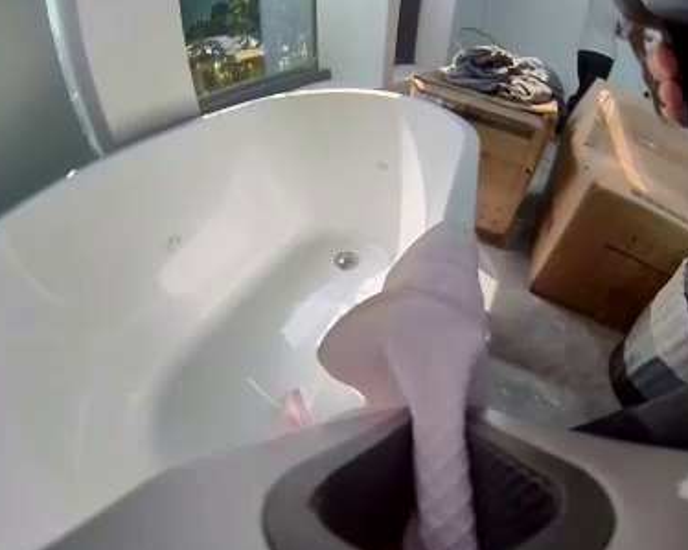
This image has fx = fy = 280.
What depth does the camera see the point at (190, 320) at? ~64.3 cm
Which is the closer of the two, the point at (543, 308) or the point at (416, 24)? the point at (543, 308)
How much deeper does the point at (545, 208) sit in the image than the point at (484, 120)? ~18.9 cm
What's the camera depth reading for the point at (295, 140)? ~71.2 cm
